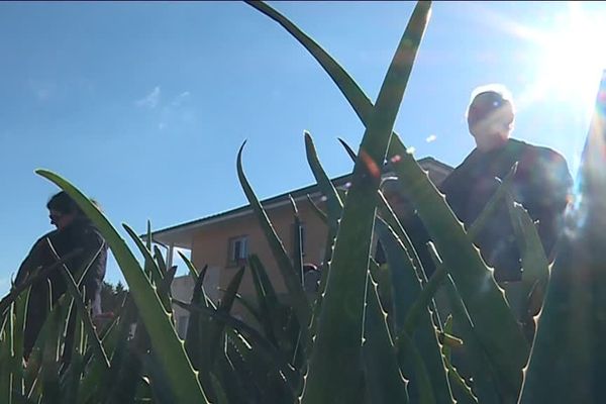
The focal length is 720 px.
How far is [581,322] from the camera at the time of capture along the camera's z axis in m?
0.26

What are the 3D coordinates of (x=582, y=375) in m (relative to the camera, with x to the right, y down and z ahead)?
(0.10, 0.06, 0.26)

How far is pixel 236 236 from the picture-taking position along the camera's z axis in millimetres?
17016

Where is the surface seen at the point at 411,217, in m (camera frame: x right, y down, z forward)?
(0.18, 0.03, 1.17)

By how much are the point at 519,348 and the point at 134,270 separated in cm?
20

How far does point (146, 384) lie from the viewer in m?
0.60

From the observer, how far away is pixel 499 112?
2.06 meters

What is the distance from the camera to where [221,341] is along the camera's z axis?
0.64m

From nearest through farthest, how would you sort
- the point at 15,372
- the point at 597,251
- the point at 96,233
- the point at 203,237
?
1. the point at 597,251
2. the point at 15,372
3. the point at 96,233
4. the point at 203,237

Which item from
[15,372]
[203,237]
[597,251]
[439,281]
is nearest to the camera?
[597,251]

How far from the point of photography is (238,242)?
17.0m

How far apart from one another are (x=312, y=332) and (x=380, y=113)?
0.62 ft

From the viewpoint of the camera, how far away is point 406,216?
1.17m

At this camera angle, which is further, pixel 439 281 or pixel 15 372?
pixel 15 372

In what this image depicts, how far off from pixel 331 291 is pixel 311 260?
11599 mm

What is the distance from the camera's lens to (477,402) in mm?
438

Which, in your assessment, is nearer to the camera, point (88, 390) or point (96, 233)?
point (88, 390)

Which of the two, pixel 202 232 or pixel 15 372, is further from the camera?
pixel 202 232

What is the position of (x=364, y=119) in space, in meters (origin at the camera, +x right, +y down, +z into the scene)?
(0.03, -0.04, 0.35)

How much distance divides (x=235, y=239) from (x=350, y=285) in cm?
1683

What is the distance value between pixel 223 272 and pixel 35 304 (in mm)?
15262

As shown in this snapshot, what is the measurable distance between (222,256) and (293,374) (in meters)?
16.8

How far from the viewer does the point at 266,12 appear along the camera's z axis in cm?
32
